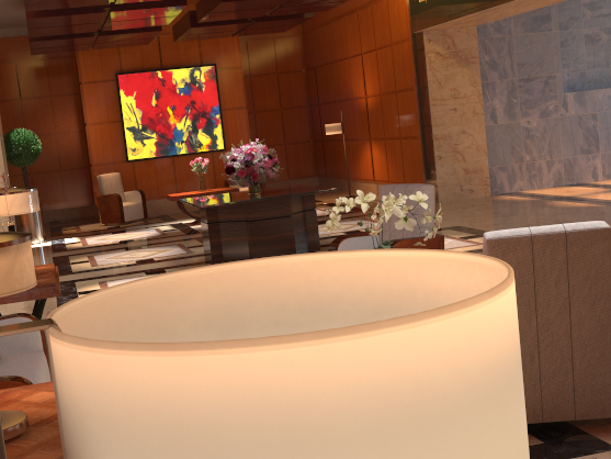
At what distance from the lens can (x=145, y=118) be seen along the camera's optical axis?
62.3ft

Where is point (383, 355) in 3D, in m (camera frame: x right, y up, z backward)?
(0.04, -0.06, -0.50)

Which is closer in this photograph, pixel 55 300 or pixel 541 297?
pixel 541 297

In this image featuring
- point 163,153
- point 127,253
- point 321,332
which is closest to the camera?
point 321,332

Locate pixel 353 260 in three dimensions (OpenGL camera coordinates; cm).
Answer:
(4, -2, -77)

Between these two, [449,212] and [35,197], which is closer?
[35,197]

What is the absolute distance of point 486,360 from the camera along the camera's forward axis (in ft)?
1.77

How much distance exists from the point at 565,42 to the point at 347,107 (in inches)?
184

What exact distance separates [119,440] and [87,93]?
61.8ft

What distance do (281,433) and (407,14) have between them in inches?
626

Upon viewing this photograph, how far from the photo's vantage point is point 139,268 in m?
11.7

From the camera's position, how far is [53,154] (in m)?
20.7

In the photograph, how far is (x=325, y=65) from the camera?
20628mm

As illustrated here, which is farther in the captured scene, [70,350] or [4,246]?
[4,246]

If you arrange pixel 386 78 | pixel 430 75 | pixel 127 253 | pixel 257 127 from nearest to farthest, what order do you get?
pixel 127 253
pixel 430 75
pixel 386 78
pixel 257 127

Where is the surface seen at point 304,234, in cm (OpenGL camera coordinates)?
(-2, -6, -1148)

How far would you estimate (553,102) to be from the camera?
16270 millimetres

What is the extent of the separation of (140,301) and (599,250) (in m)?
3.82

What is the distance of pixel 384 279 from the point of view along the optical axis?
0.76 metres

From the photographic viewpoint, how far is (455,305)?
20.5 inches

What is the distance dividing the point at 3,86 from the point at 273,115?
591 cm

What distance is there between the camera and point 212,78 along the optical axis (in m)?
19.3

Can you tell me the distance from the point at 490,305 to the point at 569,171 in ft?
54.2
